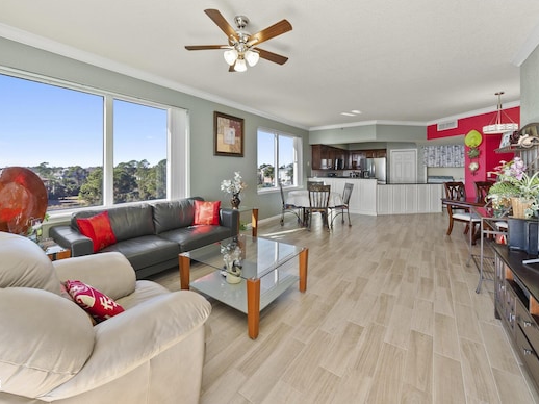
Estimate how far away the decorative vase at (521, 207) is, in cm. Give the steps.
Edge pixels: (521, 197), (521, 218)
Actual size ≈ 16.5 cm
Size in the image = 218 - 197 = 21 px
Focal length ≈ 240 px
Distance from the camera = focal length × actual size / size in the image = 240 × 16.5 / 21 = 188.6 cm
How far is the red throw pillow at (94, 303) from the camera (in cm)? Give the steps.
Edge pixels: (67, 280), (114, 316)
Actual size ≈ 28.6 cm
Size in the image = √((114 - 67)² + (316 - 280)²) = 59 px
Distance from the camera = focal length × actual size / size in the image = 240 × 28.6 / 59 = 116.3 cm
